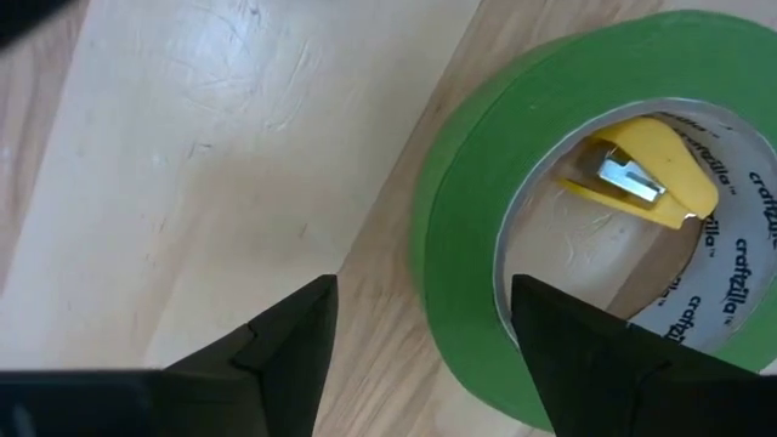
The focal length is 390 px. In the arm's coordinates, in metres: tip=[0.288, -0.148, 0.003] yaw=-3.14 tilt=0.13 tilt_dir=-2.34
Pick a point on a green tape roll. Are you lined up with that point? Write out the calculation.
Green tape roll: at (692, 55)
Going straight down, the gripper lands at: (427, 290)
Offset right in the image ≈ 0.060 m
Offset up in the image ≈ 0.061 m
Image right, in the arm's axes = (cos(yaw), sin(yaw)) = (cos(-3.14), sin(-3.14)) = (-1.000, -0.002)
Image up, in the arm's axes = (-sin(yaw), cos(yaw)) = (0.002, -1.000)
Move = offset right × image right + offset up × image up = 0.060 × (-1.000, -0.002) + 0.061 × (0.002, -1.000) = (-0.060, -0.061) m
Target = tip + move = (0.288, -0.148) + (-0.060, -0.061) = (0.228, -0.209) m
Distance to move = √((-0.060)² + (-0.061)²) = 0.086 m
Lined up (within 0.02 m)? 0.086 ≥ 0.02, so no
